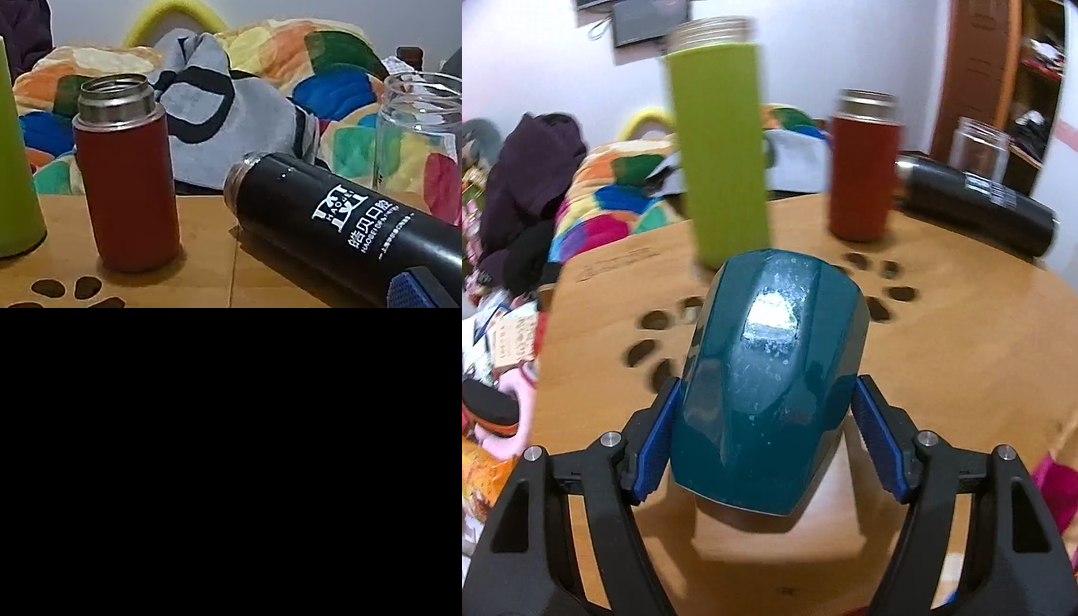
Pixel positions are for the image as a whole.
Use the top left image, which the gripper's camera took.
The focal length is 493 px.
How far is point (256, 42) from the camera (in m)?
1.064
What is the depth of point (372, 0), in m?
1.724
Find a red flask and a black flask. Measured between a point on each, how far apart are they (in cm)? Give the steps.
Red flask: at (129, 175), depth ≈ 30.6 cm
Black flask: at (372, 234), depth ≈ 25.4 cm
Difference across the image ≈ 14.1 cm
Depth difference = 30.6 - 25.4 = 5.2 cm
Distance = √(difference across the image² + depth difference²) = √(14.1² + 5.2²) = 15.0 cm
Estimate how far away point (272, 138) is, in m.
0.585
